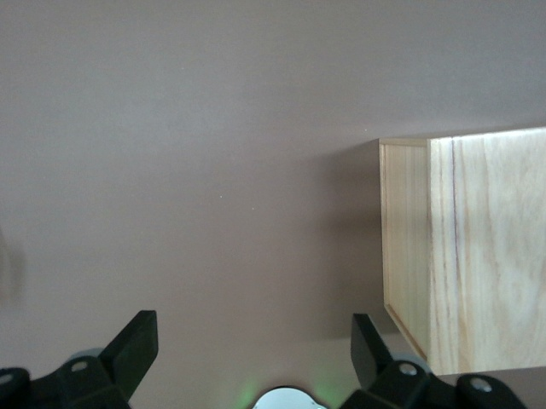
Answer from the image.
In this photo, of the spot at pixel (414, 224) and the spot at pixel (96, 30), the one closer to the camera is the spot at pixel (414, 224).
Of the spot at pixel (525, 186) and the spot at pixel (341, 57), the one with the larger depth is the spot at pixel (341, 57).
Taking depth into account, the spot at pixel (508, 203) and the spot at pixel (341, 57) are 0.360m apart.
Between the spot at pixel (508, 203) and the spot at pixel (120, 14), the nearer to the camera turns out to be the spot at pixel (508, 203).
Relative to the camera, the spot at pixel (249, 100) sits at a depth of 0.603m.
